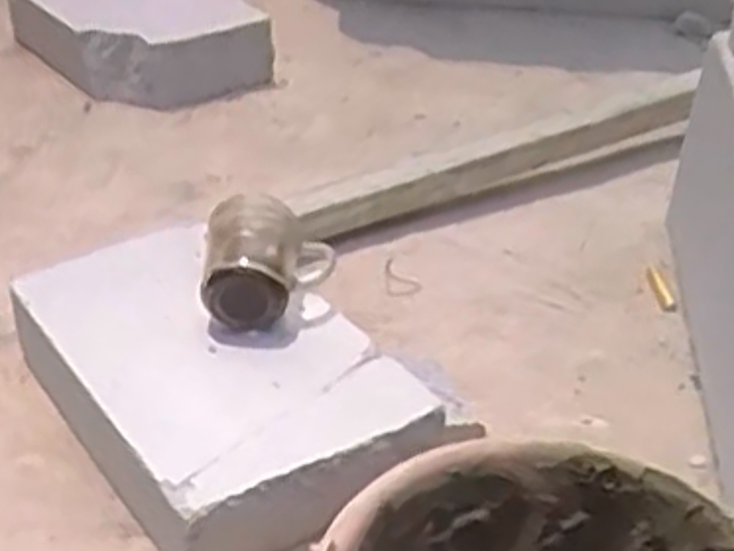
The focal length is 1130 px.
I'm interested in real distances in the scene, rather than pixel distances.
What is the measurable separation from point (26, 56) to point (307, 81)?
332 millimetres

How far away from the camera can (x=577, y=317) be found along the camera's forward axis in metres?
1.00

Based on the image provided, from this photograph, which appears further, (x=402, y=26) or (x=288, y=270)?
(x=402, y=26)

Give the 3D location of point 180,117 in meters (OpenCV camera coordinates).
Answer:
(-0.209, -0.177, 1.253)

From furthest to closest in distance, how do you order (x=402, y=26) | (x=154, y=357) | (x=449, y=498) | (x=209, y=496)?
(x=402, y=26)
(x=154, y=357)
(x=209, y=496)
(x=449, y=498)

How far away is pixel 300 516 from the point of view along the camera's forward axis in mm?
725

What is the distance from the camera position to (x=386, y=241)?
107.6cm

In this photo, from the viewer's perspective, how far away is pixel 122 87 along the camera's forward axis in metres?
1.23

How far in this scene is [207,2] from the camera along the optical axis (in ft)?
4.26

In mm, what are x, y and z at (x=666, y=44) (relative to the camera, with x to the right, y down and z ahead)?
(369, -286, 1444)

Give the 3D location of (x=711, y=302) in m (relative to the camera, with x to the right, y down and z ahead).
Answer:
(0.284, 0.022, 0.962)

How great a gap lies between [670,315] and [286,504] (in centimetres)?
45.0

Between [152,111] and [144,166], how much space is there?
113mm

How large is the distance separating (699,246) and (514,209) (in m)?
0.22

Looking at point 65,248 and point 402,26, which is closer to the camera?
point 65,248

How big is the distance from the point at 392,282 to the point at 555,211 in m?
0.21

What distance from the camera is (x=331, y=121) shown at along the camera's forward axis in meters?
1.34

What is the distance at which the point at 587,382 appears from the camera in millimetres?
916

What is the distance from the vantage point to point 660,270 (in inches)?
40.73

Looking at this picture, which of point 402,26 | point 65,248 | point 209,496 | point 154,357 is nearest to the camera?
point 209,496

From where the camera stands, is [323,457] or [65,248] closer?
[323,457]

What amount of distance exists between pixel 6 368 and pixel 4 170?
0.969 ft

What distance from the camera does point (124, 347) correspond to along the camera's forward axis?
818 millimetres
